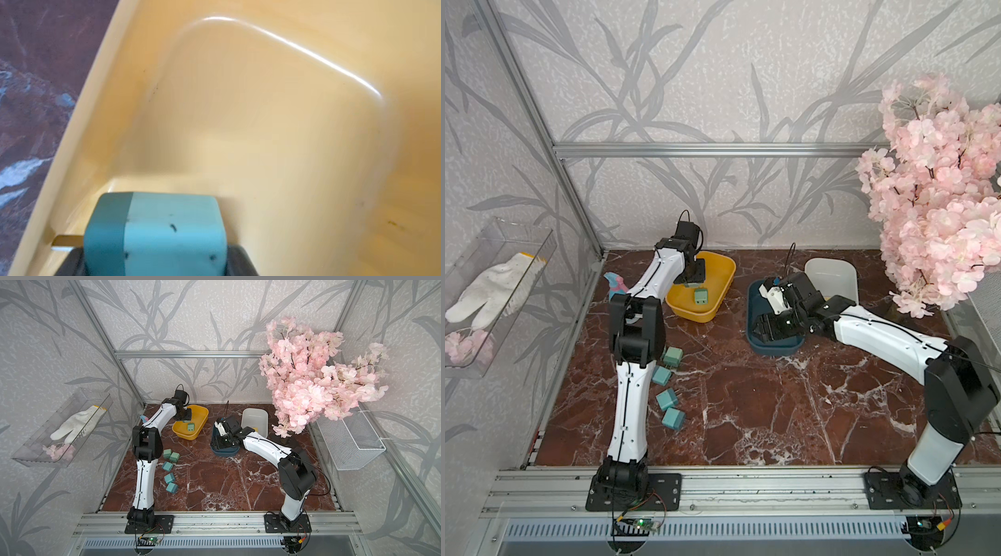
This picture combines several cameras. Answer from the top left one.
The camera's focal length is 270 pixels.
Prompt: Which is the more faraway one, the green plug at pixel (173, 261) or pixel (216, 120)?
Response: pixel (216, 120)

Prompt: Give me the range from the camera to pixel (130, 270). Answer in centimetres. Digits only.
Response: 8.3

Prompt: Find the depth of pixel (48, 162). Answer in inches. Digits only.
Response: 5.3

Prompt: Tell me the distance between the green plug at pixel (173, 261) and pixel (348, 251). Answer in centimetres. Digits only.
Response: 12.0

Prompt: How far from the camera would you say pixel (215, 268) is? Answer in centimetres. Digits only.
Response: 8.8

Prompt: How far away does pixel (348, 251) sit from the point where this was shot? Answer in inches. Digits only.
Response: 6.8

